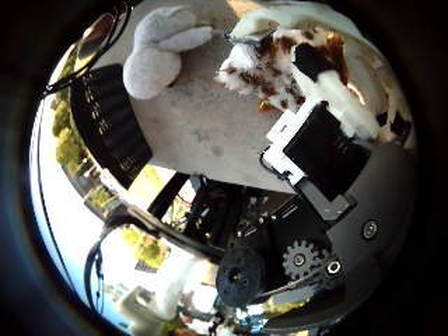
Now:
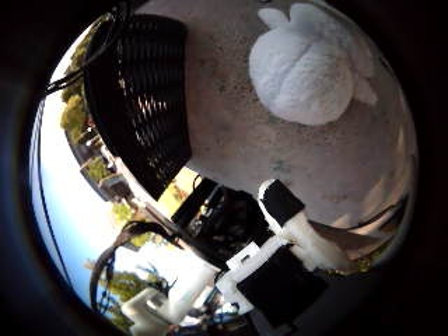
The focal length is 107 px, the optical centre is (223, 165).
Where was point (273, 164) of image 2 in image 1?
[196, 136]
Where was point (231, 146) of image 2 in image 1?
[167, 133]
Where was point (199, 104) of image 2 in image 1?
[141, 111]
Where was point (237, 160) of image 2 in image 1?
[175, 144]
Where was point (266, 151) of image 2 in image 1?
[186, 127]
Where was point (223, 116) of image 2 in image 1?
[154, 114]
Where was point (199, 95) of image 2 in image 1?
[139, 105]
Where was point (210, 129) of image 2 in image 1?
[152, 126]
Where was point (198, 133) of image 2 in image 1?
[148, 132]
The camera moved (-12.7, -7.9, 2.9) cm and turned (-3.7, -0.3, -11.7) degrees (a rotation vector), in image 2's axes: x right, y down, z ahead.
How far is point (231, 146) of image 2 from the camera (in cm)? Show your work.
Match in image 1: (167, 133)
Lens distortion: too large to triangulate
Depth by eye ≈ 19.4 cm
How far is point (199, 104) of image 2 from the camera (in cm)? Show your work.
Match in image 1: (141, 111)
Lens distortion: too large to triangulate
Depth by eye ≈ 16.4 cm
